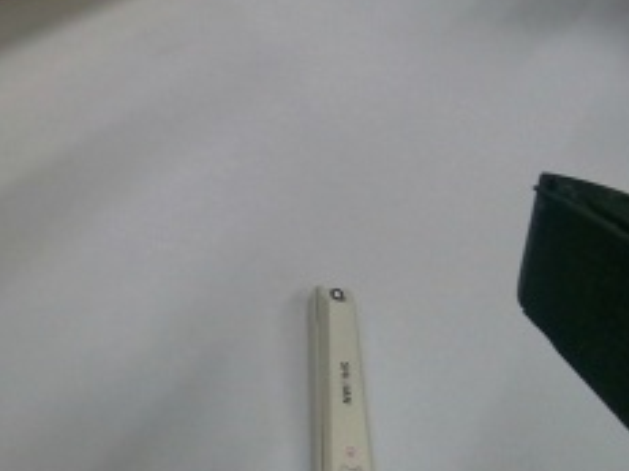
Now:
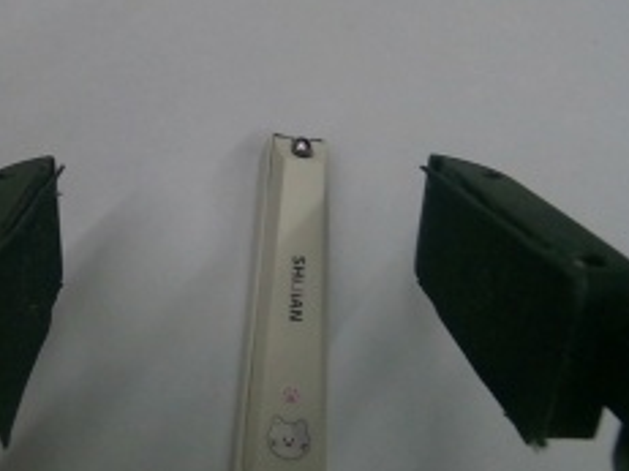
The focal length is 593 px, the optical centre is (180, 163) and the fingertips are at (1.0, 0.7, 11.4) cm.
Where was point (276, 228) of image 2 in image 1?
[325, 350]
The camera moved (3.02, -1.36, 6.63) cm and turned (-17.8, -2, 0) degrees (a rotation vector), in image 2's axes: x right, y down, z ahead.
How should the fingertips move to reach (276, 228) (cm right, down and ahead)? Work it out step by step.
In image 1: (325, 350)
Lens distortion: small
Corrected for the turn = (325, 350) rotated by (17.8, 2, 0) degrees = (340, 161)
Shift in y = 161 - 228 = -67 px
Pixels from centre = 161 - 163 = -2 px
Depth = (focal length * move down - pixels from centre * move ahead) / shift = (593 * (-1.36) - (-2) * 6.63) / (-67) = (-806.48 - (-13.26)) / (-67) = -793.22 / (-67) = 11.8 cm
Right of the camera = (x - centre x) * depth / focal length = (276 - 180) * 11.8 / 593 = 1.9 cm
Down from the camera = (y - centre y) * depth / focal length = (228 - 163) * 11.8 / 593 = 1.3 cm
Offset = (right, down, depth) - fingertips = (1.9, 1.3, 11.8) - (1.0, 0.7, 11.4) = (0.9, 0.6, 0.4) cm
Between the fingers? yes
